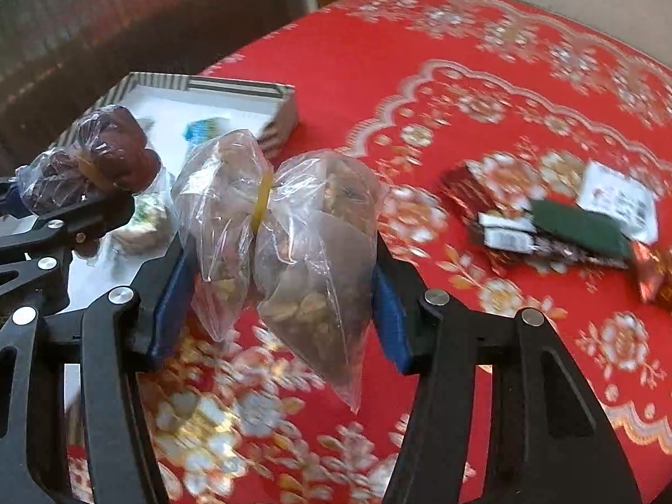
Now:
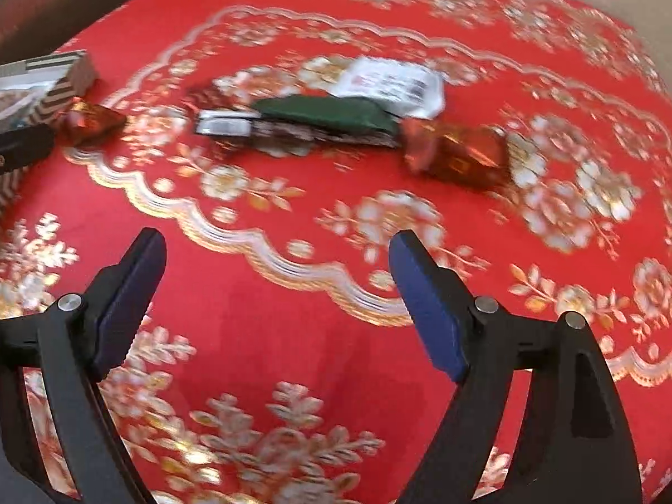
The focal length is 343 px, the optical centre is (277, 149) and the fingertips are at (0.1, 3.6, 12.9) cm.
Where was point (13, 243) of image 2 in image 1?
[214, 345]
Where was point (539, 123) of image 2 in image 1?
out of view
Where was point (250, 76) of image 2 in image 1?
[496, 165]
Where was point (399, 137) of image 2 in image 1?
[628, 260]
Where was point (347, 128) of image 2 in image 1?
[606, 253]
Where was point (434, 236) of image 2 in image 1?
[642, 353]
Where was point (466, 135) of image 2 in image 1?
out of view
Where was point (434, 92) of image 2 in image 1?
[650, 215]
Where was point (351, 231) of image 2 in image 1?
[597, 351]
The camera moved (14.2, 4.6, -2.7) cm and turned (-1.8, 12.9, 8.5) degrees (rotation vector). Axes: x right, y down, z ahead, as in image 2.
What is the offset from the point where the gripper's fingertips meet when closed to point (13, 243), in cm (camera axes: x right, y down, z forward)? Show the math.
Match in image 1: (214, 345)
Lens distortion: too large to triangulate
Estimated depth ≈ 19.9 cm
Right of the camera ≈ -20.3 cm
Down from the camera ≈ 7.2 cm
From the fingertips = (right, down, depth) - fingertips = (-20.3, 7.2, 19.9) - (0.1, 3.6, 12.9) = (-20.4, 3.6, 7.0) cm
Would the fingertips close on that exact spot? no
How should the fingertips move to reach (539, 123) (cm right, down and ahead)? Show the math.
Match in image 1: out of view, so can't triangulate
Estimated depth ≈ 21.5 cm
Right of the camera ≈ 20.9 cm
Down from the camera ≈ -2.1 cm
From the fingertips = (right, down, depth) - fingertips = (20.9, -2.1, 21.5) - (0.1, 3.6, 12.9) = (20.8, -5.7, 8.6) cm
Would the fingertips close on that exact spot? no
